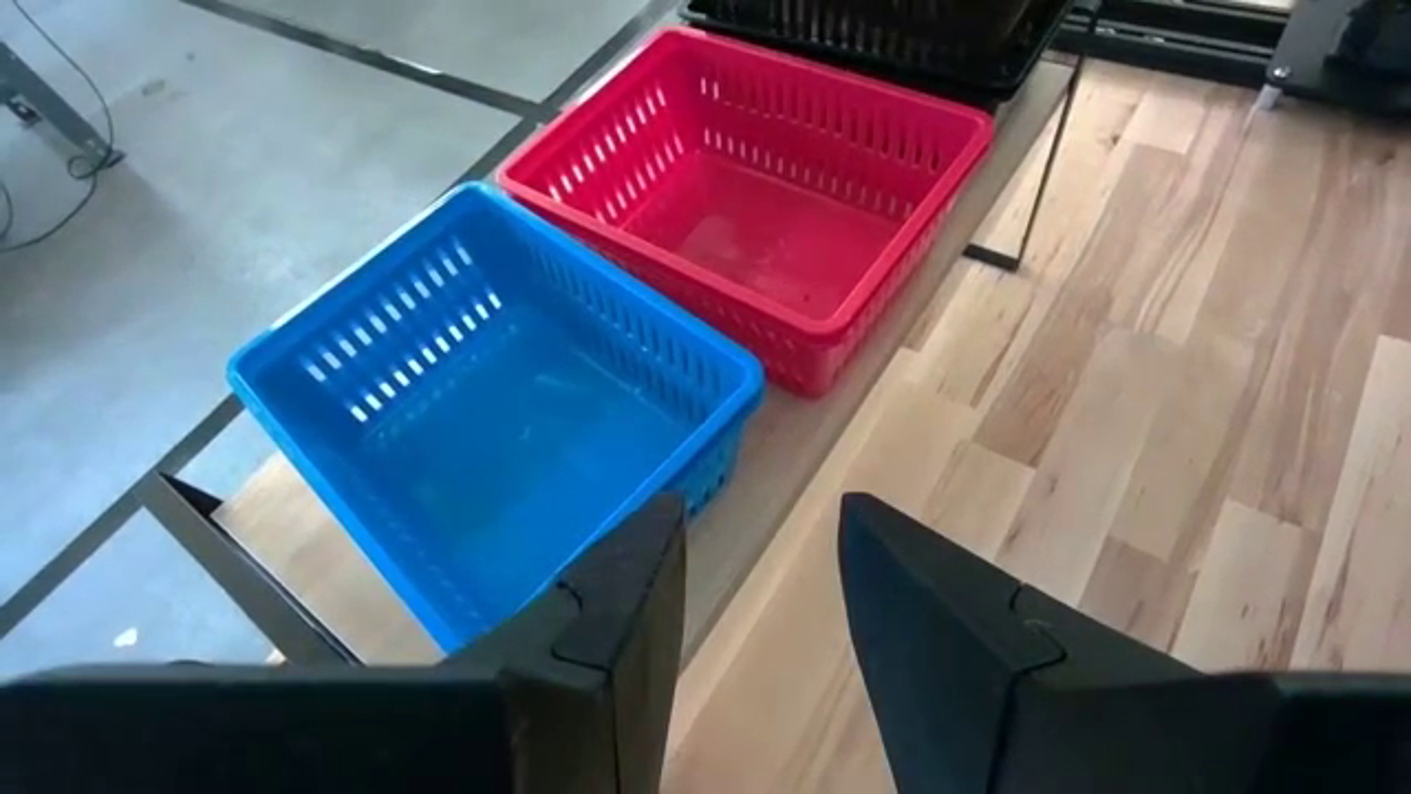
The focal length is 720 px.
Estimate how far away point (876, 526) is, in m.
0.09
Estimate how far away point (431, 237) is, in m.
0.26
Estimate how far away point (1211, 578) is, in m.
0.36
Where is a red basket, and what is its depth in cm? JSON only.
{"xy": [752, 173], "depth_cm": 34.5}
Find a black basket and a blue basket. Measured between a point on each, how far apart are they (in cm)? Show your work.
Black basket: pixel (957, 47), depth ≈ 29.5 cm
Blue basket: pixel (488, 393), depth ≈ 29.4 cm
Gap in the image plane ≈ 24.2 cm
Depth gap = 29.5 - 29.4 = 0.1 cm
Distance = √(gap in the image plane² + depth gap²) = √(24.2² + 0.1²) = 24.2 cm
